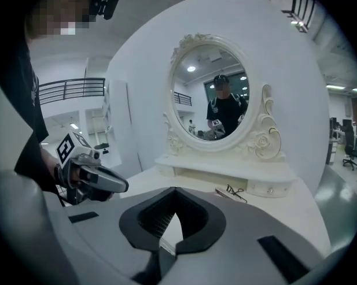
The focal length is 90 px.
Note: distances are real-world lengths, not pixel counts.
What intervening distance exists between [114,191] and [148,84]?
3.049 ft

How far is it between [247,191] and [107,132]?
2.039m

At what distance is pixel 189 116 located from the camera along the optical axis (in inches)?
20.99

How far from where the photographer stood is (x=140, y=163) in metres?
1.186

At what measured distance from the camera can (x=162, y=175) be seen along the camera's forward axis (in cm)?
56.3

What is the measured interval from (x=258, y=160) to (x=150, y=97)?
93.1cm

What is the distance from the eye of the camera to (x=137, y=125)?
1024 mm

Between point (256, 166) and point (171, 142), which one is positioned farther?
point (171, 142)

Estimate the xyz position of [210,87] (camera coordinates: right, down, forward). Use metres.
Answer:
(0.175, -0.299, 0.410)

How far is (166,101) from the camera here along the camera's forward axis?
1.886 feet

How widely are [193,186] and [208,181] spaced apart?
0.080 meters

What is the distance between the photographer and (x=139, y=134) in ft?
3.366

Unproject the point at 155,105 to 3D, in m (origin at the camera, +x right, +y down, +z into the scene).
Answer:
(-0.204, -0.336, 0.740)

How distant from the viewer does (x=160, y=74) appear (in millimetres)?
636

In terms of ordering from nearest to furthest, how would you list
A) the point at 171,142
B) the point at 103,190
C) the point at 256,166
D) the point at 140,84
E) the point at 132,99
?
1. the point at 103,190
2. the point at 256,166
3. the point at 171,142
4. the point at 140,84
5. the point at 132,99

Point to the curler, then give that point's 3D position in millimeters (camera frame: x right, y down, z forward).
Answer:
(237, 191), at (239, 201, 282)

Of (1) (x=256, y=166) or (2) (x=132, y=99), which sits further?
(2) (x=132, y=99)

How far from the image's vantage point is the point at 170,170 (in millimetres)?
516
